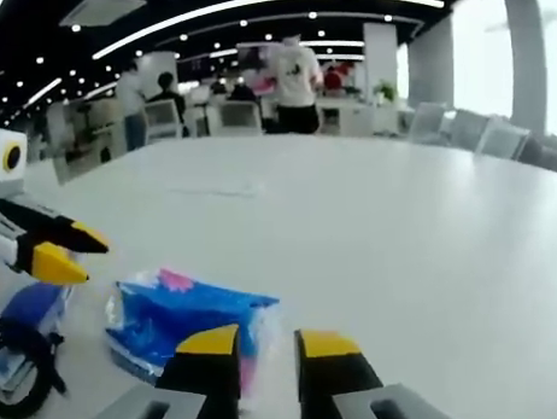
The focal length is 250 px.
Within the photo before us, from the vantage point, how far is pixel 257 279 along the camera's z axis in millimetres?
252

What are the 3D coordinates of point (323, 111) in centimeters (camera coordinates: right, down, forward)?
(54.6, -116.4, 287.0)

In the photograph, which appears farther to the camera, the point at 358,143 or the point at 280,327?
the point at 358,143

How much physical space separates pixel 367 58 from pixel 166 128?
410.9 cm

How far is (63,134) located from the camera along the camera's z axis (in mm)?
3533

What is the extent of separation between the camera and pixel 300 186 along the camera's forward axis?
48.1cm

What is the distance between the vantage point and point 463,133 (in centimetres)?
181.3

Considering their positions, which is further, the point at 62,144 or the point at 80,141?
the point at 80,141

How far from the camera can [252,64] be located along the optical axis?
2.943 meters

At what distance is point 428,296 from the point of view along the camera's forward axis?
0.210 m

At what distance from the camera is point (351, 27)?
169.15 inches

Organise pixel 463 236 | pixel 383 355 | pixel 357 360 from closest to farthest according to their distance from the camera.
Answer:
pixel 357 360 < pixel 383 355 < pixel 463 236

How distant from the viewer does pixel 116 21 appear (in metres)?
2.669

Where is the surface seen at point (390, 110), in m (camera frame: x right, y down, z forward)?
(1.327, -1.172, 2.673)

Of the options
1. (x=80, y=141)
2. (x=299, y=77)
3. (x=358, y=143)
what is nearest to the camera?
(x=358, y=143)

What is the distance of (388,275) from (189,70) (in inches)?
145.49

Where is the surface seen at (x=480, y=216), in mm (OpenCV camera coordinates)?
(350, 9, 341)

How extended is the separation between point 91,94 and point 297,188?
229.07 inches

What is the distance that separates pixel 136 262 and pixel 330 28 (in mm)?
5801

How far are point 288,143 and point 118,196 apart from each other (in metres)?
0.588

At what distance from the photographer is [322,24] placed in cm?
428.9

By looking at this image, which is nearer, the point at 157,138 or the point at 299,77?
the point at 299,77

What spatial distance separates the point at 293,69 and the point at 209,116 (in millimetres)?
1675
